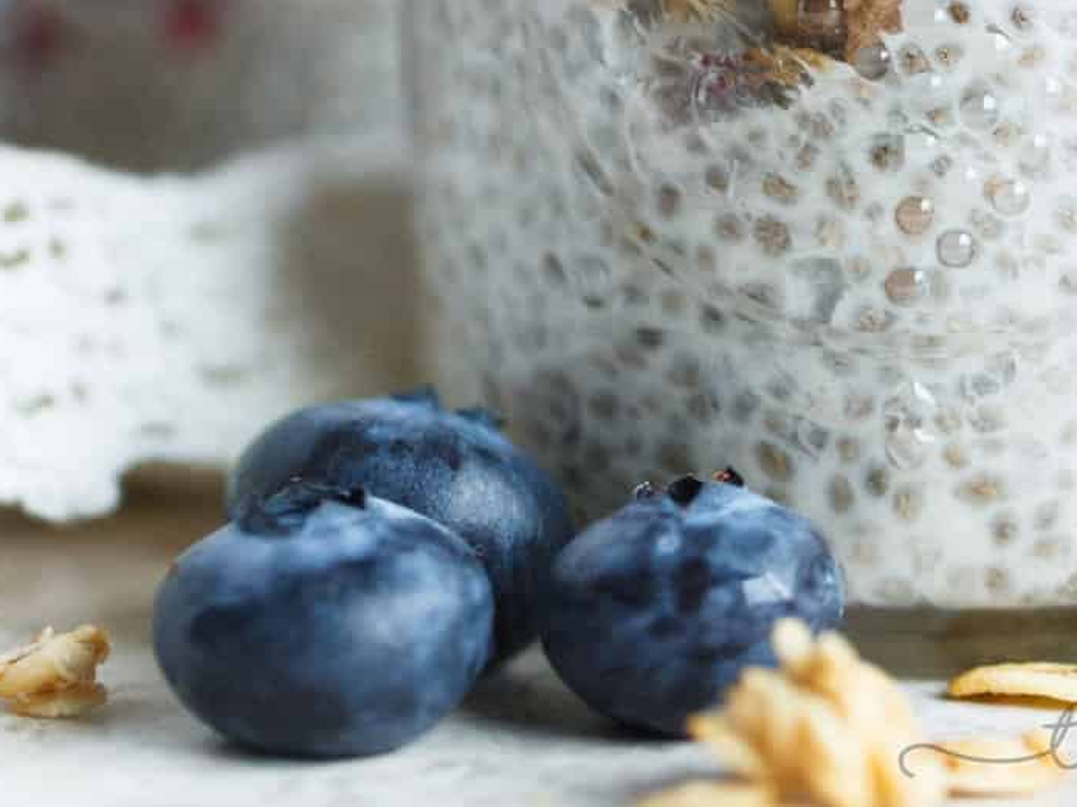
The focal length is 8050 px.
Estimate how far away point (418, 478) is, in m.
0.525
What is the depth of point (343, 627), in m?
0.507
